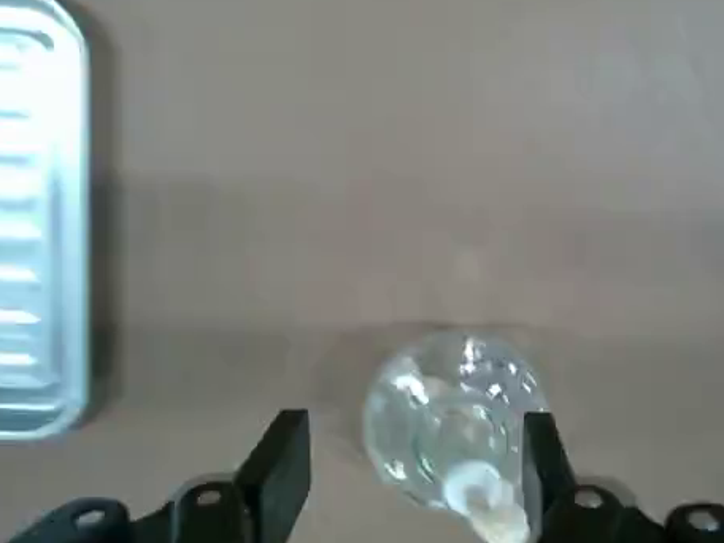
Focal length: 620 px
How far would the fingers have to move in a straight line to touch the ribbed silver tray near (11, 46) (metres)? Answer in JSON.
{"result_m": 0.247}
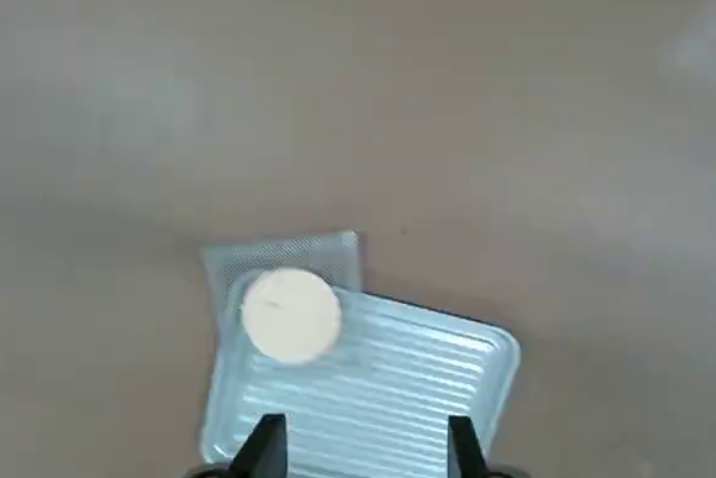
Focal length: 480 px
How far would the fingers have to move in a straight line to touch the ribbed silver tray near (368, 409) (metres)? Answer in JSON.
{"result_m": 0.298}
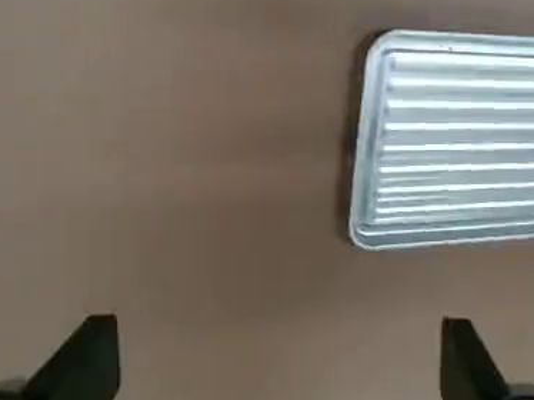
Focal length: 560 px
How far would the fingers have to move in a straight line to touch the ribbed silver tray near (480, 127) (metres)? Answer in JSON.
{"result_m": 0.400}
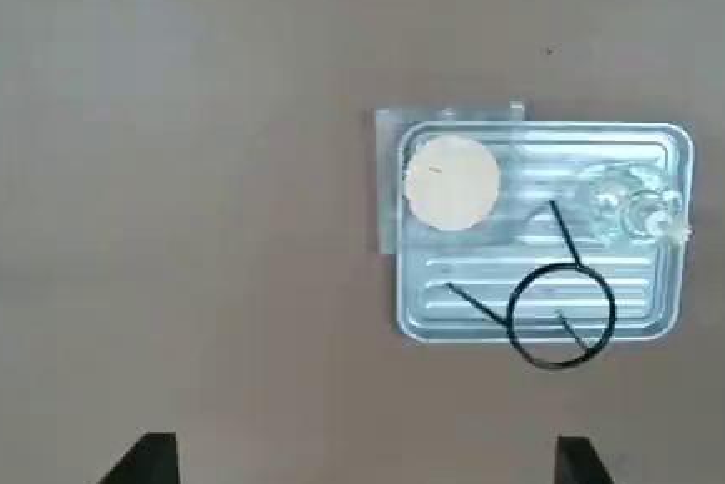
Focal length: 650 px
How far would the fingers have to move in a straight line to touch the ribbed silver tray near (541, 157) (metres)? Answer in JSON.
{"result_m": 0.447}
